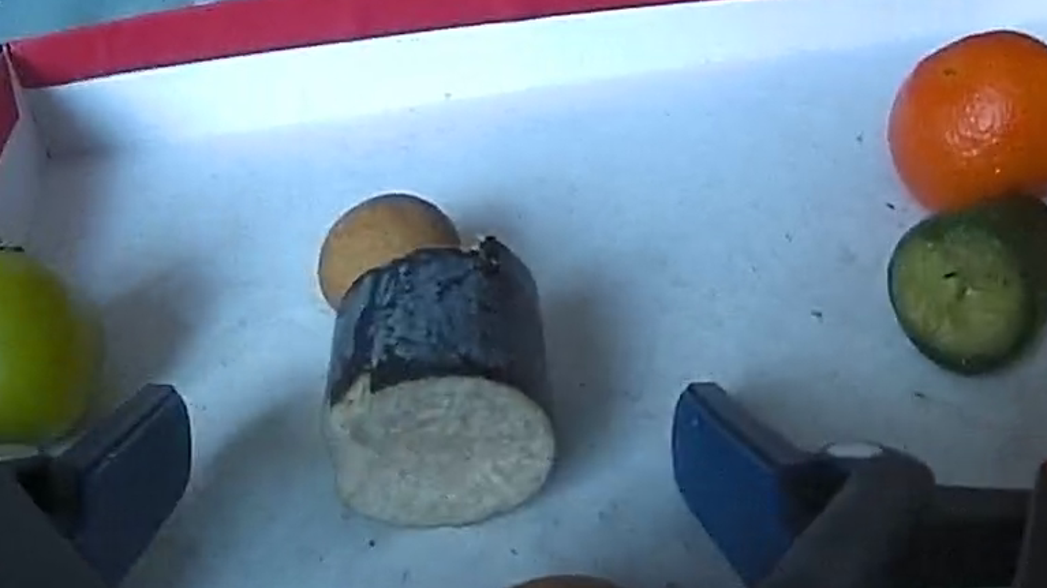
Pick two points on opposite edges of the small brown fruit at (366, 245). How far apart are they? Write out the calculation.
Physical size: about 2.4 cm
Opposite edges: (318, 270), (439, 209)
Size in pixels = sqrt((439 - 318)^2 + (270 - 209)^2) = 136 px
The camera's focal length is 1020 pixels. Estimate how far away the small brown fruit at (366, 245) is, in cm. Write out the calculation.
Depth = focal length * physical size / size in pixels = 1020 * 2.4 / 136 = 18.0 cm
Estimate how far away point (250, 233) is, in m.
0.218
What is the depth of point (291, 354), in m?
0.188
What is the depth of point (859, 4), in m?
0.256
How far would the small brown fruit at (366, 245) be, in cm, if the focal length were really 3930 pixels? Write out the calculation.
Depth = focal length * physical size / size in pixels = 3930 * 2.4 / 136 = 69.4 cm
